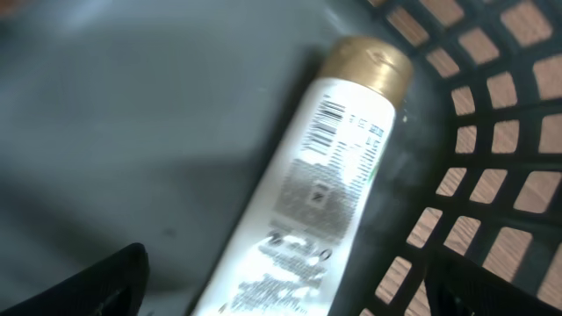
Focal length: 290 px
Looking through the camera, pixel column 313, row 224 is about 0.143m away.
distance from pixel column 64, row 215 to pixel column 313, row 224 is roughly 0.131m
The distance between the lens and pixel column 64, row 215 is 0.149m.
Between pixel column 385, row 184 and pixel column 95, row 175, the one that lies farther from the camera is pixel column 385, row 184.
The estimated depth of pixel column 162, row 176 from the camera is 0.162m.
